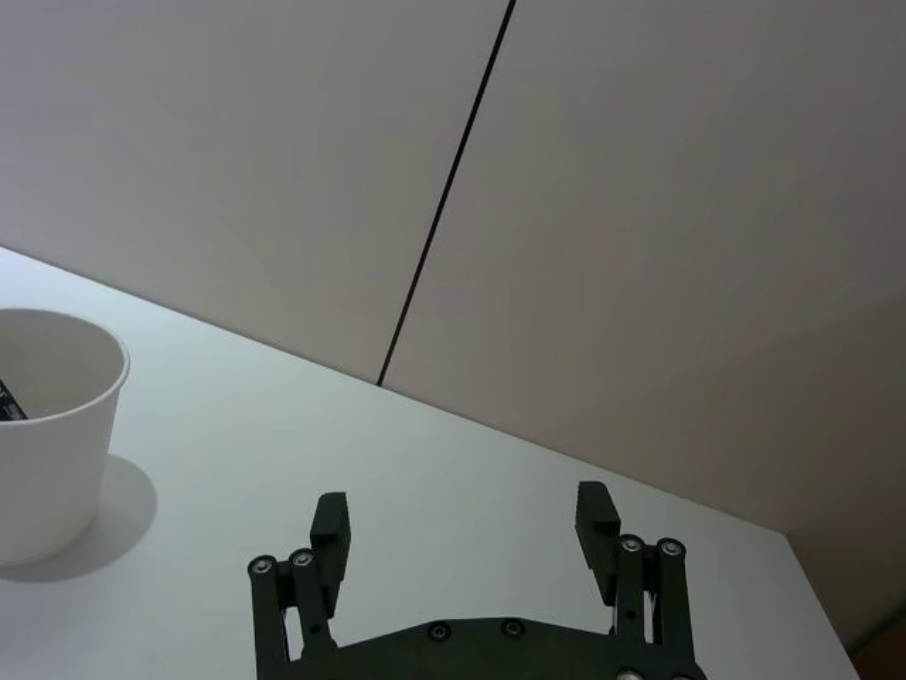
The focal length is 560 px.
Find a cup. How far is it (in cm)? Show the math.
Location: (64, 367)
Edge pixels: (65, 315), (65, 547)
Span in pixels = 547 − 315 = 232 px
Actual span ≈ 12.6 cm
Distance = focal length × actual span ÷ span in pixels = 560 × 12.6 ÷ 232 = 30.4 cm
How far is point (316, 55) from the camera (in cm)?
40.1
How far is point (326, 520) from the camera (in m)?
0.158
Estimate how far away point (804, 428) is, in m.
0.497
